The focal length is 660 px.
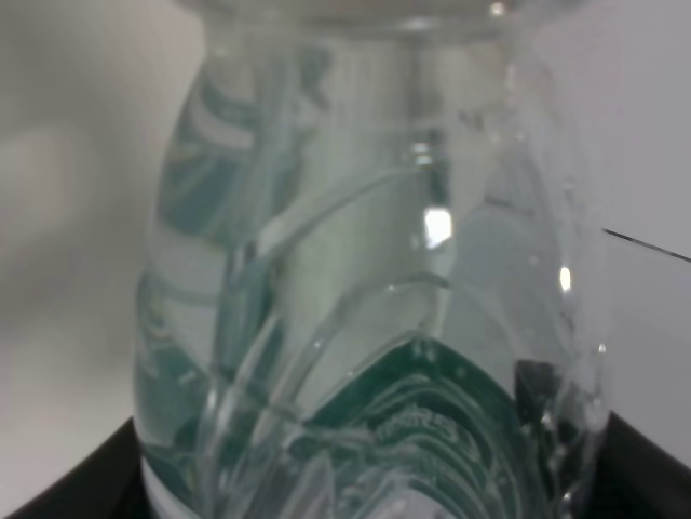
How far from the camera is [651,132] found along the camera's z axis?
370mm

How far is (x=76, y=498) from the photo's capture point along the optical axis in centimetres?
8.4

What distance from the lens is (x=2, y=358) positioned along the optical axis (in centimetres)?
27.1

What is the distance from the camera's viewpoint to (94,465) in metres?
0.092

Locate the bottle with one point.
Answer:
(367, 271)
